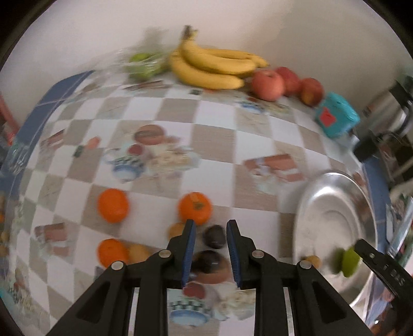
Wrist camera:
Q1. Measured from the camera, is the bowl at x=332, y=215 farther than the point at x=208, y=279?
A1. Yes

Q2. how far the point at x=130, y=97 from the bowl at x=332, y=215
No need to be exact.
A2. Approx. 43 centimetres

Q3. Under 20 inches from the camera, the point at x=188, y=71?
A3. Yes

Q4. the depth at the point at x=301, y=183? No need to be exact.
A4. Approx. 22 centimetres

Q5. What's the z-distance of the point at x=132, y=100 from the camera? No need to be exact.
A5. Approx. 25 centimetres

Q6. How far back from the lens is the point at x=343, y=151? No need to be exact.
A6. Approx. 27 centimetres

